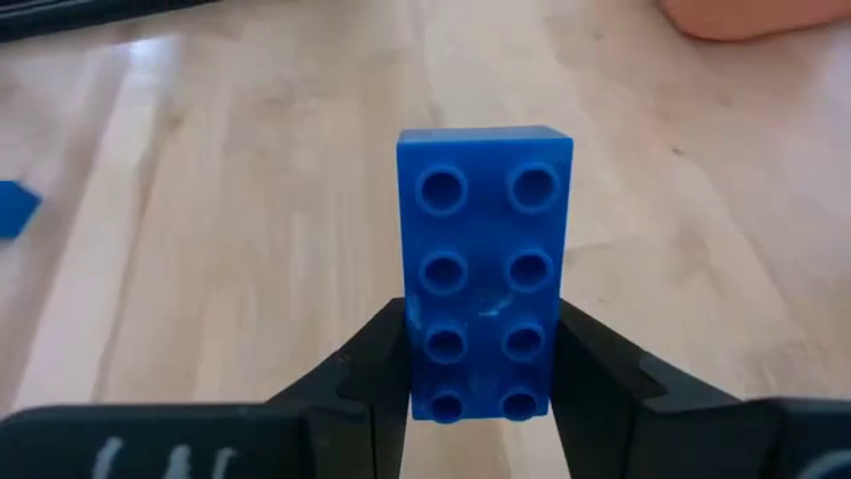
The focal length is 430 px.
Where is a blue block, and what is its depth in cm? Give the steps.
Location: (483, 174)
Endpoints: (405, 277), (560, 272)
Span in pixels = √((560 − 405)² + (277 − 272)²) = 155 px
Real span ≈ 3.0 cm
Distance = focal length × real span / span in pixels = 430 × 3.0 / 155 = 8.3 cm
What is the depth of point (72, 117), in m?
0.314
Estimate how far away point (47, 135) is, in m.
0.307
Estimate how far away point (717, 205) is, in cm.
22.1
